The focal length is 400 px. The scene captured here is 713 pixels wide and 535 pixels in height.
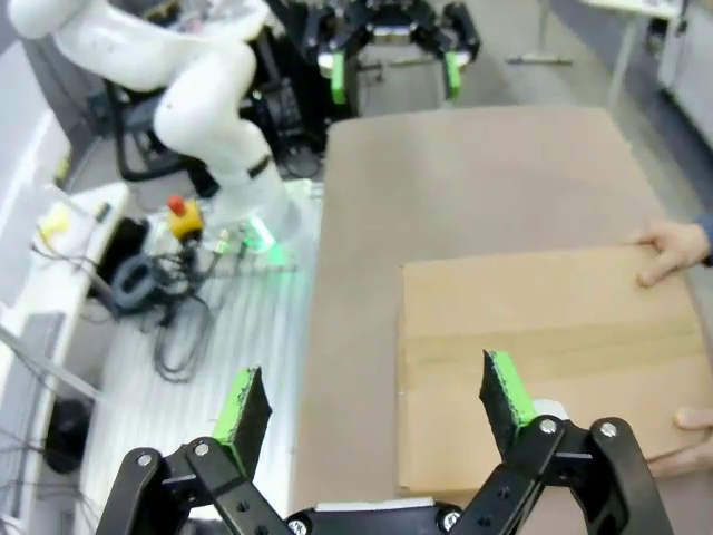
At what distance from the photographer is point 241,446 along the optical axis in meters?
0.11

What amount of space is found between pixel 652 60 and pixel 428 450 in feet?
10.93

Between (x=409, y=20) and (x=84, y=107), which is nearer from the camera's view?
(x=409, y=20)

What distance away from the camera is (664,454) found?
0.922 feet

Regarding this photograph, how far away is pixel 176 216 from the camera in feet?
2.81

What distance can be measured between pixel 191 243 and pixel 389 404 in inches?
23.31

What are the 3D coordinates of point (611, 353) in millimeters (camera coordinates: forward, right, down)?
(351, 256, 79)

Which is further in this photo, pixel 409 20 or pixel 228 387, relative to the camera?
pixel 228 387

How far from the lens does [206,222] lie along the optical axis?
2.618 feet

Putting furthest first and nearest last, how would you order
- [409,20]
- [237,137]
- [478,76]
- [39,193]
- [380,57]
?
[380,57]
[478,76]
[39,193]
[237,137]
[409,20]

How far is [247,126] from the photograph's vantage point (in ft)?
2.11

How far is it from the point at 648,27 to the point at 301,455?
3.77 metres

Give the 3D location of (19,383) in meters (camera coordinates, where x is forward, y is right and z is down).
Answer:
(0.604, -0.692, 0.221)

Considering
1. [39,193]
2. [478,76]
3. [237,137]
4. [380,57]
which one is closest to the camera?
[237,137]

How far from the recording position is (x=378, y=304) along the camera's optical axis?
0.55m

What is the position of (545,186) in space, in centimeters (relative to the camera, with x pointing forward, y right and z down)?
(61.7, 31.2, -14.9)

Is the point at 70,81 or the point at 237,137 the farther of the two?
the point at 70,81

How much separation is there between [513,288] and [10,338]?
0.76 meters

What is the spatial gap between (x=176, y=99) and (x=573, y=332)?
1.910 ft

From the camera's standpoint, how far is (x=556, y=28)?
246.7 centimetres

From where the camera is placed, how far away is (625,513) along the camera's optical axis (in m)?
0.06

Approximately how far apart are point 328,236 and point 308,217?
0.711 feet

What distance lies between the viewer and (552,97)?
1966 millimetres
